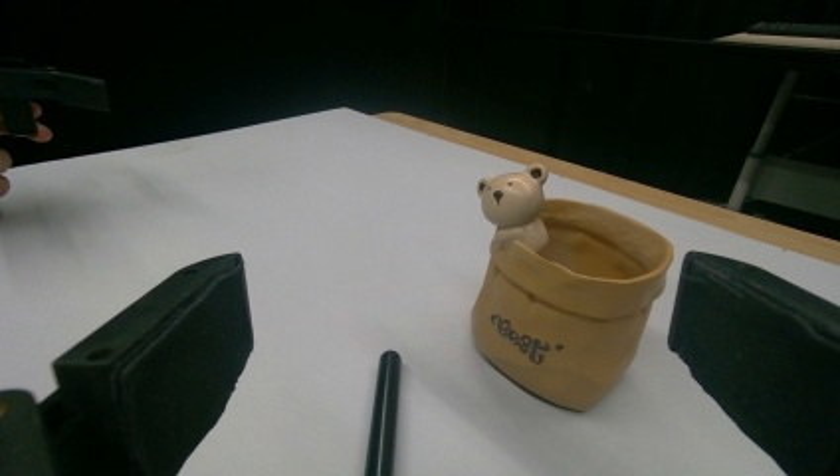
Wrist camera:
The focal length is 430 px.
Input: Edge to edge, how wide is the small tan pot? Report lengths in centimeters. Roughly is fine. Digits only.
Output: 7
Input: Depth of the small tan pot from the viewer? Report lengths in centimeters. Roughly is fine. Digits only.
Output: 18
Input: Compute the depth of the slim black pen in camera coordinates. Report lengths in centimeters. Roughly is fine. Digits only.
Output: 19
